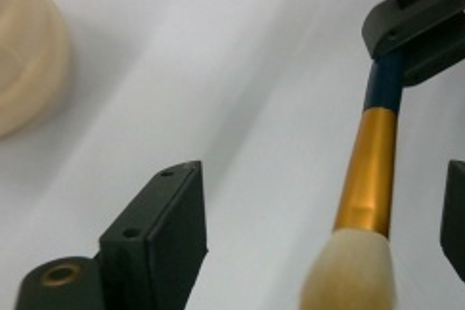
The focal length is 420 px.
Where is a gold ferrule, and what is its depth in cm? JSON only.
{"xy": [364, 209], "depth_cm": 12.9}
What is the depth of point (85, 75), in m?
0.246
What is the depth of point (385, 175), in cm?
13.8
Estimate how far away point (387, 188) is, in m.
0.136
